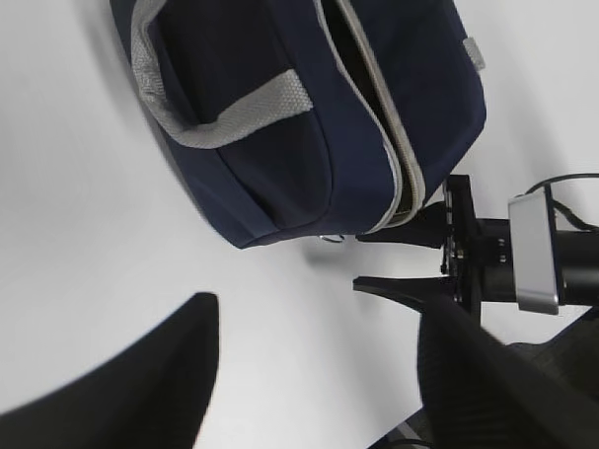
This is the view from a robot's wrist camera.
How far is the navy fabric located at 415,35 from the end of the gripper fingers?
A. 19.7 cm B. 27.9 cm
A
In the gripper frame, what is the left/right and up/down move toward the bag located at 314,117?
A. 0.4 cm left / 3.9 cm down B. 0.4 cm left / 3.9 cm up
B
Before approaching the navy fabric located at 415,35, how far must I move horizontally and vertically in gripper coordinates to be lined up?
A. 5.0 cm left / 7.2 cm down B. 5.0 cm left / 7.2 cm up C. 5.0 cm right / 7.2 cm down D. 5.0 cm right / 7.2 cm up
D
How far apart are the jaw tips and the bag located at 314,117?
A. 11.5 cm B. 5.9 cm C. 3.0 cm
A
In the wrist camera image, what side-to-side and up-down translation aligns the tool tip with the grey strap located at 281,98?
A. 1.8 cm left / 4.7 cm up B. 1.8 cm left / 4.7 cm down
A
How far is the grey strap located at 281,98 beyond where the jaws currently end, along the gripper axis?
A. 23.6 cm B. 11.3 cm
B
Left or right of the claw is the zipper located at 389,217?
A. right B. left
A
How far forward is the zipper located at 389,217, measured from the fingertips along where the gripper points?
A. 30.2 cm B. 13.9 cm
B
